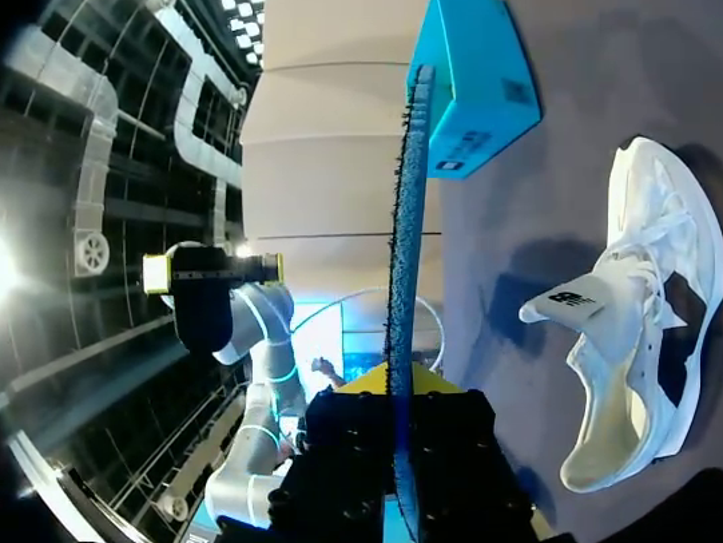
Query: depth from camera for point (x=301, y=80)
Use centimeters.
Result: 175.5 centimeters
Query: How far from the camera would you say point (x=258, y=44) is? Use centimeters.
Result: 419.3 centimeters
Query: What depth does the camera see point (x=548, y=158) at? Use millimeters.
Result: 308 millimeters
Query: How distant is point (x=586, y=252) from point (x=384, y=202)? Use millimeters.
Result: 1622 millimeters
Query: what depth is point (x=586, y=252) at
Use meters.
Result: 0.254 meters
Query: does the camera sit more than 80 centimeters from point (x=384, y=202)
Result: yes
